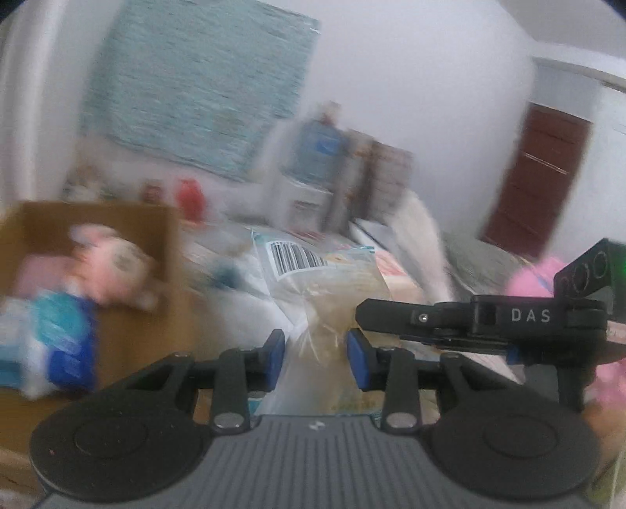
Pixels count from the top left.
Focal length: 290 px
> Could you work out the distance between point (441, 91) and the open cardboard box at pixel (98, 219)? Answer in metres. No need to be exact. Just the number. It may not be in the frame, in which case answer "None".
2.5
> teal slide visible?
nope
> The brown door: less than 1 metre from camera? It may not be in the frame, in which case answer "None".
nope
